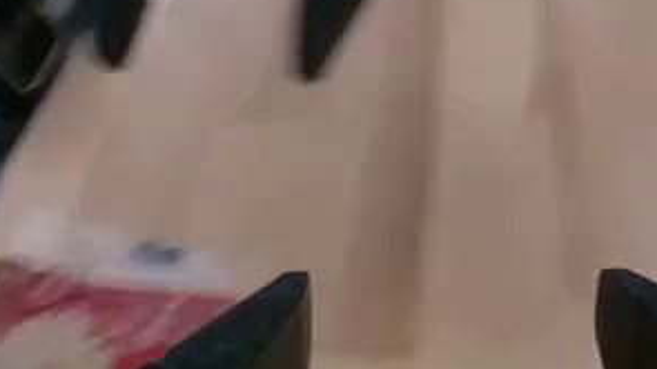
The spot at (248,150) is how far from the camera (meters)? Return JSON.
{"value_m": 0.275}
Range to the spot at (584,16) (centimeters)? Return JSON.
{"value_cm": 27.2}
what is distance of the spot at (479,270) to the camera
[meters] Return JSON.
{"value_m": 0.216}
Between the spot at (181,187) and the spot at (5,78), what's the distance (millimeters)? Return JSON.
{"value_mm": 102}
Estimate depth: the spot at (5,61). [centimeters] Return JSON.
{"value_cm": 31.3}
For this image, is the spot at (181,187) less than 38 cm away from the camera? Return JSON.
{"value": true}
